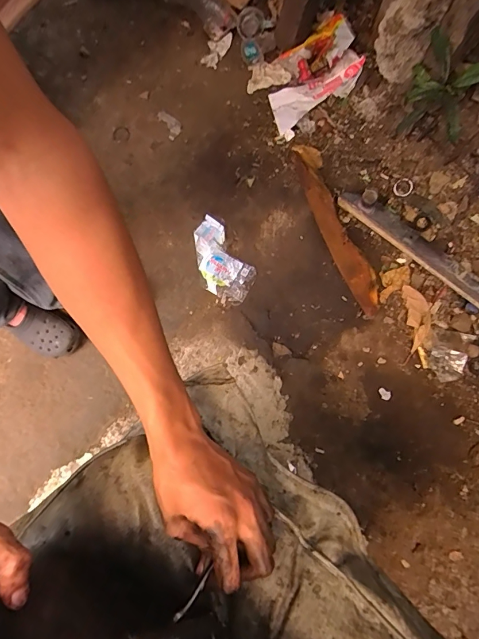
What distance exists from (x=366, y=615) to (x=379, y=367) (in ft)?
2.014

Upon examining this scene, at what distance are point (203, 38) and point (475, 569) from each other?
142.7cm

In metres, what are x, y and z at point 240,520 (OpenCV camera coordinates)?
(0.001, 0.157, 0.303)

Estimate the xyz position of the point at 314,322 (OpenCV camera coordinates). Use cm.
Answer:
(17.6, 0.7, 91.1)

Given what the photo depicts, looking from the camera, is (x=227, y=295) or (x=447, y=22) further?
(x=227, y=295)

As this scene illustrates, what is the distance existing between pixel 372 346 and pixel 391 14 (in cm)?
71.1

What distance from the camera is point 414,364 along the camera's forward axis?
88.1 centimetres

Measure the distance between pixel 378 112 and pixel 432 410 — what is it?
0.700 metres

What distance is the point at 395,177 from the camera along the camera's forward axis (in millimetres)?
889

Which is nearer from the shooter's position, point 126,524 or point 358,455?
point 126,524

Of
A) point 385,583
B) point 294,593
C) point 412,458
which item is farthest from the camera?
point 412,458

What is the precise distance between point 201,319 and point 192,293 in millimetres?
67

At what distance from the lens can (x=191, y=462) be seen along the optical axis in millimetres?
322

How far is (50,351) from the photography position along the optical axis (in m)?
0.896

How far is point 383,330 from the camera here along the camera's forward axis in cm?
89.5

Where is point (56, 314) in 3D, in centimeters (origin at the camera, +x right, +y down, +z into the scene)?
(-41.2, -1.2, 87.4)

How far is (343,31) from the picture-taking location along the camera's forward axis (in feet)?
3.114

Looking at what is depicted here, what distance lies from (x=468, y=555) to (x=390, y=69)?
1.083m

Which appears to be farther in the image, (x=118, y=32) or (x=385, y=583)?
(x=118, y=32)

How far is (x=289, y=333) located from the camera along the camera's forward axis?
3.008 feet

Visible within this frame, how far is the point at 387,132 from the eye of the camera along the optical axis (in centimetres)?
90.6

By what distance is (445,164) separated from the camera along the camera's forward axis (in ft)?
2.794

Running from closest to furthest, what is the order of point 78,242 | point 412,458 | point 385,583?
point 78,242, point 385,583, point 412,458
